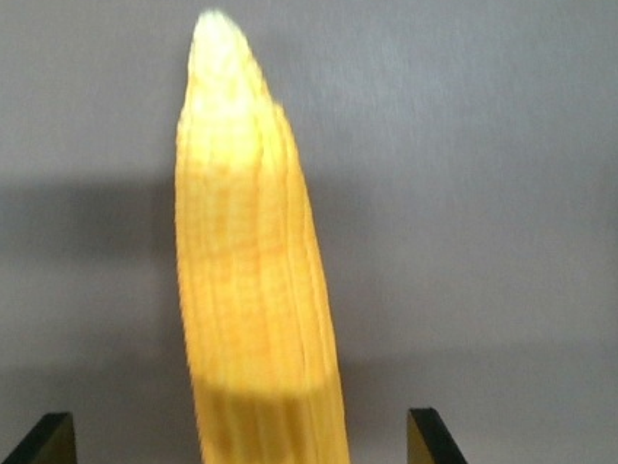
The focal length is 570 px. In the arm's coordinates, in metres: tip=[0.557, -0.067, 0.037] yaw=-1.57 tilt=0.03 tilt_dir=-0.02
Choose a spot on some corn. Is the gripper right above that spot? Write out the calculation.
Corn: pixel (263, 361)
Where the gripper would land: (243, 419)
Gap right in the image ≈ 0.007 m
Gap up in the image ≈ 0.017 m
Image right, in the arm's axes = (cos(yaw), sin(yaw)) = (cos(-1.57), sin(-1.57)) = (0.001, -1.000)
Image up, in the arm's axes = (-sin(yaw), cos(yaw)) = (1.000, 0.001)
Move = gap right × image right + gap up × image up = 0.007 × (0.001, -1.000) + 0.017 × (1.000, 0.001) = (0.017, -0.007) m
Goal = tip + move = (0.557, -0.067) + (0.017, -0.007) = (0.574, -0.074) m
Length of the move = √(0.017² + (-0.007)²) = 0.018 m
Lined up (within 0.02 m)? 0.018 < 0.02, so yes
